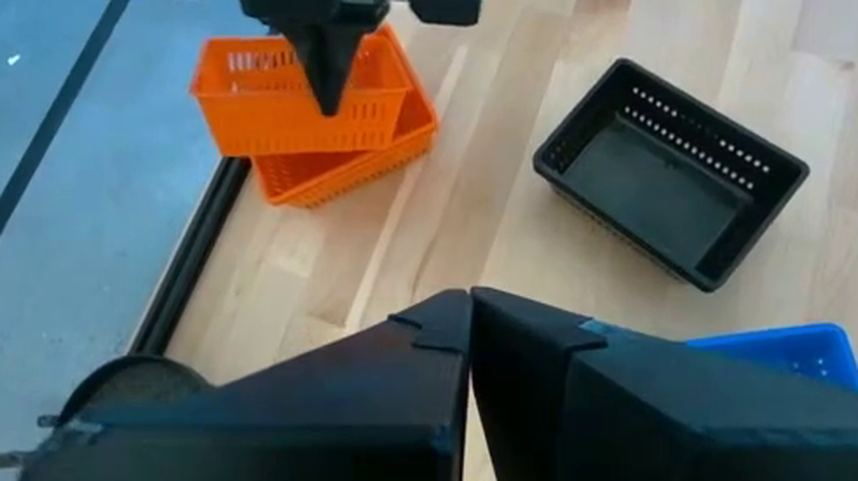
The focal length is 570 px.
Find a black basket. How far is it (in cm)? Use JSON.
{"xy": [646, 157], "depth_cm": 48.8}
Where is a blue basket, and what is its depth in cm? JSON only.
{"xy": [810, 351], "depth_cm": 37.4}
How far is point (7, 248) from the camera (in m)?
1.734
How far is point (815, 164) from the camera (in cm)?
46.4
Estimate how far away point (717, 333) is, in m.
0.430
